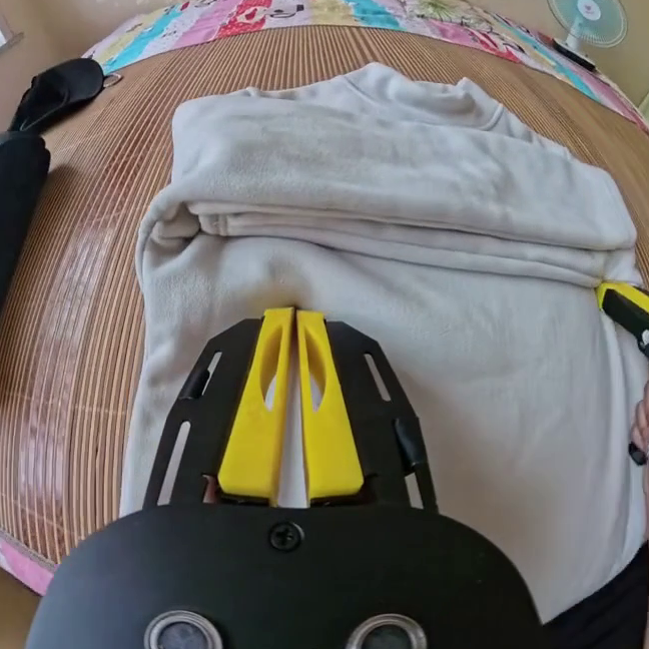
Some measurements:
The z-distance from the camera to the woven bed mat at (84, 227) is 263 mm.
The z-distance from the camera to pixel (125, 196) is 277 mm.
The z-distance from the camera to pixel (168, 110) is 345 mm.
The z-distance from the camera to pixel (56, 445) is 176 mm.
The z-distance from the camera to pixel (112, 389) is 200 mm.
